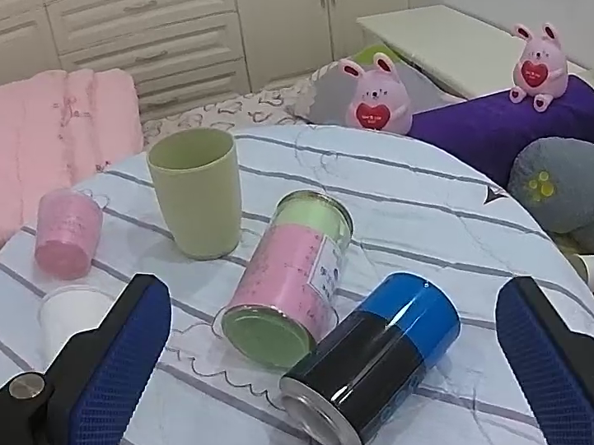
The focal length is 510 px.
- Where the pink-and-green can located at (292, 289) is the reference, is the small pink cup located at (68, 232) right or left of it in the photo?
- left
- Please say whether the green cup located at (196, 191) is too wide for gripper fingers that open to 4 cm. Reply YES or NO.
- YES
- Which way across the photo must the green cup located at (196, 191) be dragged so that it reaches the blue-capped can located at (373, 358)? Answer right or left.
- right
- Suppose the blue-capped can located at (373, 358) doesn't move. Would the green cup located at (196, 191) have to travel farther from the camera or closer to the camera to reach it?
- closer
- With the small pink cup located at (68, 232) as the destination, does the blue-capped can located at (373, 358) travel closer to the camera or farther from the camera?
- farther
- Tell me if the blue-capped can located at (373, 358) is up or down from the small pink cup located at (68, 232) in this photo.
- down
